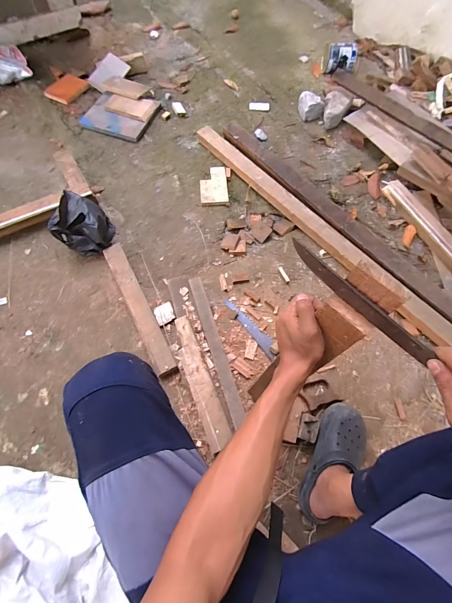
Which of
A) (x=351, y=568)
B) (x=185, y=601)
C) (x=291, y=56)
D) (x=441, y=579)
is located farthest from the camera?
(x=291, y=56)

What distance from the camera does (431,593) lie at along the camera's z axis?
359mm

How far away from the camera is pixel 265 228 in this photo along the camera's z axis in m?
1.056

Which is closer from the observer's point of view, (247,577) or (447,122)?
(247,577)

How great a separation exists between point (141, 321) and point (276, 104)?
1.129 metres

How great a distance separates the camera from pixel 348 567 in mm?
395

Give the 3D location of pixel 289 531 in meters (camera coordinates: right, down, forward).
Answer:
(0.155, 0.558, 0.718)

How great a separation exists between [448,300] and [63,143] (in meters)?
1.480

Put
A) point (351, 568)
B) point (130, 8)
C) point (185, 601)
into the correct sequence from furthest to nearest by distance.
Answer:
1. point (130, 8)
2. point (351, 568)
3. point (185, 601)

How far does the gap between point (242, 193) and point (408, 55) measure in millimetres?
1040

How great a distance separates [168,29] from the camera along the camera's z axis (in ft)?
4.996

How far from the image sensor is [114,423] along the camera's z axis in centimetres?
34.9

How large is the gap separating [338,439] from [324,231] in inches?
25.07

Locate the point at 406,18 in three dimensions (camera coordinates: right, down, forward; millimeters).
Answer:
(814, -1276, 1335)

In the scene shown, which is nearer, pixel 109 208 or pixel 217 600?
pixel 217 600

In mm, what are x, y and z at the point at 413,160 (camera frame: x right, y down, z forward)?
(657, -493, 1033)

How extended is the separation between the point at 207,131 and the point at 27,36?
1.082 metres

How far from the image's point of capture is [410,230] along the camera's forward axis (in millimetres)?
1038

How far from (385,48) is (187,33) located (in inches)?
38.47

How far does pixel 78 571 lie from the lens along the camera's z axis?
62.8 centimetres

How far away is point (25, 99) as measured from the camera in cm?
128.4

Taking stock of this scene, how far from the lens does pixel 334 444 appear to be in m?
0.719

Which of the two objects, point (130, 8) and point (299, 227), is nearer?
point (299, 227)
